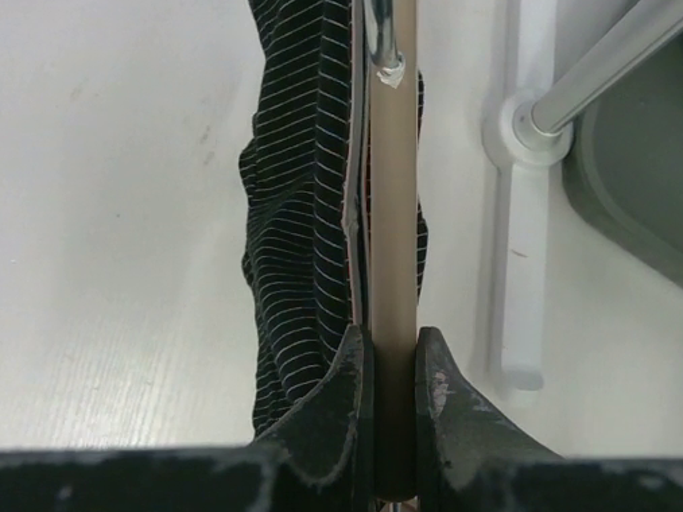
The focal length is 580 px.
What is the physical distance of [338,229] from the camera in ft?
0.515

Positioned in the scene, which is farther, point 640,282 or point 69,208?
point 640,282

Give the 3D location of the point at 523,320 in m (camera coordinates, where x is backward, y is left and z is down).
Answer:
(-0.371, -0.120, 0.042)

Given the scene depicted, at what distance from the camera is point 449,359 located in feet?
0.392

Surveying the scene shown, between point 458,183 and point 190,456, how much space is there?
38.0 centimetres

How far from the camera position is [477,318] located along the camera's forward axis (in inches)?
15.24

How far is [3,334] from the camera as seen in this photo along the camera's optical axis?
355 millimetres

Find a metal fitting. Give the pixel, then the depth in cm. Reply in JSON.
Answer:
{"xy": [380, 10], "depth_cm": 12.0}

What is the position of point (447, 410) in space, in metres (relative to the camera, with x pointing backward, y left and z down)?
(-0.091, -0.017, 0.024)

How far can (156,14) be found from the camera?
1.291ft

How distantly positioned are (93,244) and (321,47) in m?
0.258

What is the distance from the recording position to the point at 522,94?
387mm

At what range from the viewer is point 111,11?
0.390m

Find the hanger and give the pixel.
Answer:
(396, 212)

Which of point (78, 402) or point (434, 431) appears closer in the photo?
point (434, 431)

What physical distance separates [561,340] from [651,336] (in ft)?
0.238

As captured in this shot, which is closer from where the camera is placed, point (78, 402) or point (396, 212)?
point (396, 212)

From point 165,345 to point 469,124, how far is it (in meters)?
0.249

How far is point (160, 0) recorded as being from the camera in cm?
39.5
